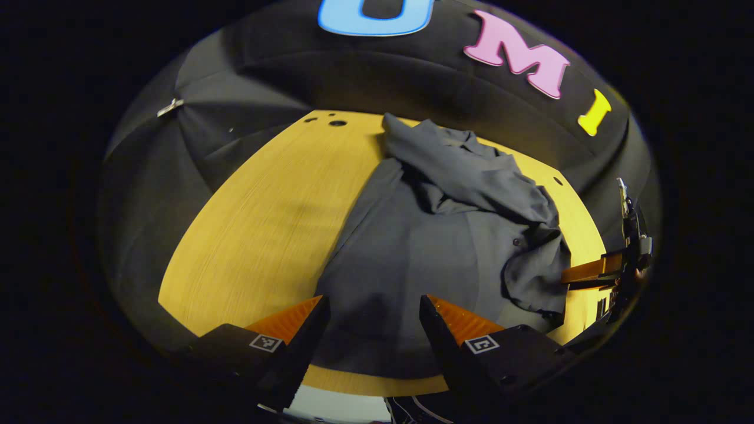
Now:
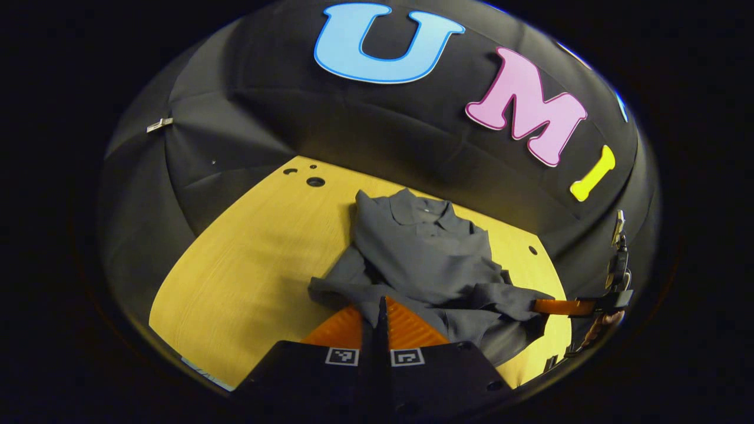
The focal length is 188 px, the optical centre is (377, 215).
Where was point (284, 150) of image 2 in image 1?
[301, 107]
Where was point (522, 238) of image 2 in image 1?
[546, 169]
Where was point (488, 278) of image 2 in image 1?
[525, 190]
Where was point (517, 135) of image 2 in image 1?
[516, 71]
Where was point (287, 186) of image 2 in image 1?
[309, 130]
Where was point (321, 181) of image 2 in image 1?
[343, 122]
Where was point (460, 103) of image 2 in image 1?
[458, 46]
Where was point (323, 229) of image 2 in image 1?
[357, 155]
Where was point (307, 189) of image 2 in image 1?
[330, 129]
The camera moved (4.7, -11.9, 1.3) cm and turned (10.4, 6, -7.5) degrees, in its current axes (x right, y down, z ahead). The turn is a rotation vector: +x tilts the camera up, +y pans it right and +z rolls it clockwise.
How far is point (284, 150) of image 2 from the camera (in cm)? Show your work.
Same point in image 1: (301, 107)
Lens distortion: too large to triangulate
Estimated depth ≈ 57.8 cm
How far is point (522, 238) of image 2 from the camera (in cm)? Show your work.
Same point in image 1: (546, 169)
Lens distortion: too large to triangulate
Estimated depth ≈ 59.4 cm
